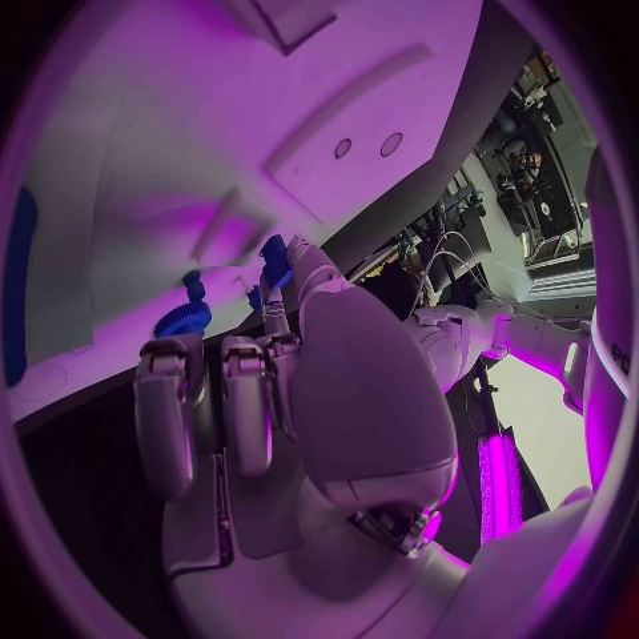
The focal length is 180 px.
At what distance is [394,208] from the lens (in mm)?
284

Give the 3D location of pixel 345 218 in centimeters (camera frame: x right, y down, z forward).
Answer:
(3.6, -9.5, 19.8)

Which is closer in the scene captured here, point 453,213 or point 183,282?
point 183,282

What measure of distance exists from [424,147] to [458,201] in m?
1.292

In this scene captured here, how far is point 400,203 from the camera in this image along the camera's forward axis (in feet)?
0.900

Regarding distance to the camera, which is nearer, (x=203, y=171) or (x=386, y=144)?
(x=203, y=171)

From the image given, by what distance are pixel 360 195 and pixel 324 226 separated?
48 millimetres

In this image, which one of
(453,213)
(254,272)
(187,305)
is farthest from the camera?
(453,213)

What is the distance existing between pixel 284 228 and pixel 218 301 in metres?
0.106

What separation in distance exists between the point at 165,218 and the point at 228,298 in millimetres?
136

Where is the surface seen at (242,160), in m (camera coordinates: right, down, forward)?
(-0.035, -0.062, 0.070)

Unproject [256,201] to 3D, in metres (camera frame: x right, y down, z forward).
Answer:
(-0.035, -0.056, 0.094)

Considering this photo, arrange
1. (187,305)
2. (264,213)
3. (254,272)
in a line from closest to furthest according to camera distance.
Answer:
(264,213), (187,305), (254,272)

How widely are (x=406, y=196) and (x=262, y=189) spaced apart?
11.02 inches

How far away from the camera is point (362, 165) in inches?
4.54

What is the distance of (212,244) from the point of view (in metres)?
0.096

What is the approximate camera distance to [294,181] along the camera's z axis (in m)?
0.095

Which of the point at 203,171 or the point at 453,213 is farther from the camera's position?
the point at 453,213

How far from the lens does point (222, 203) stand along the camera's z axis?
0.276 feet

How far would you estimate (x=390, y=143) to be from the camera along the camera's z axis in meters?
0.103

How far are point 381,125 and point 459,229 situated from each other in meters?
1.421

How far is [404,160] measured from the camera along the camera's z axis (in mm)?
137

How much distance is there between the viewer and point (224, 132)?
0.173 ft
